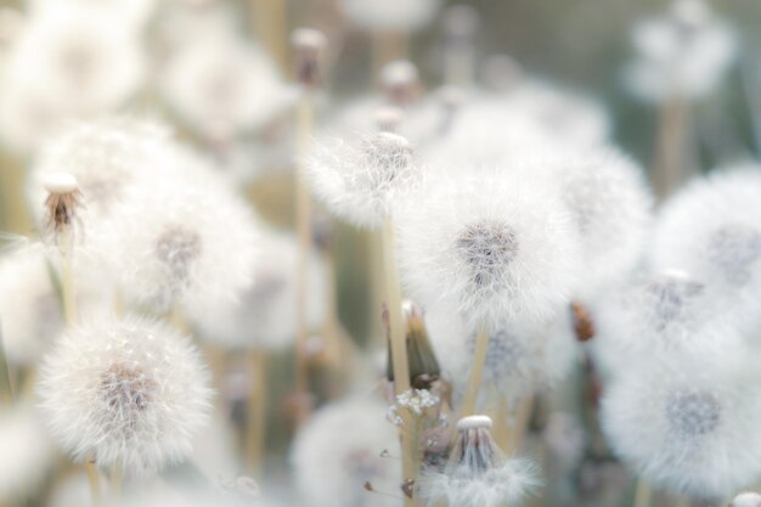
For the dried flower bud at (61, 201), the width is 0.009 metres.
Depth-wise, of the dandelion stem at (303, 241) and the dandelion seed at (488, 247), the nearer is the dandelion seed.
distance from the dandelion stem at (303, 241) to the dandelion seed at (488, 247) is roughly 0.138 metres
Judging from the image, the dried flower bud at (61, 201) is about 0.016 metres long.
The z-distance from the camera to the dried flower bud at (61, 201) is 0.394 metres.
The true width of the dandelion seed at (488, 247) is 0.046 metres.
